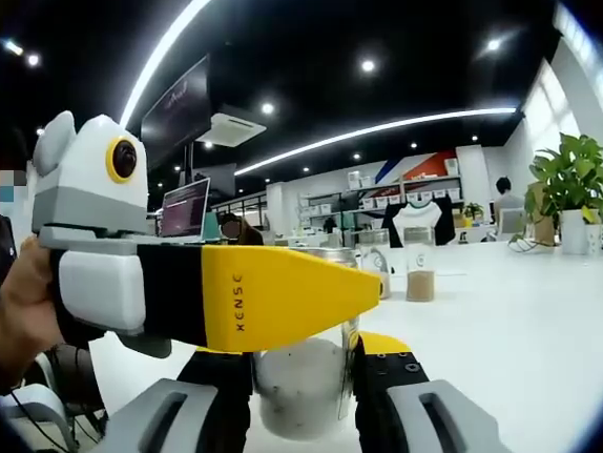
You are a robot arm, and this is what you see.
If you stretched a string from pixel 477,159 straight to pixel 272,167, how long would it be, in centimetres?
517.0 cm
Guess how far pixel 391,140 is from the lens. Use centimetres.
471.7 cm
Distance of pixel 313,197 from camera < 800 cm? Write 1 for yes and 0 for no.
1
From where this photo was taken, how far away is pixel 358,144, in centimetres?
497.3 cm
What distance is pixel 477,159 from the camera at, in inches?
144.6 in
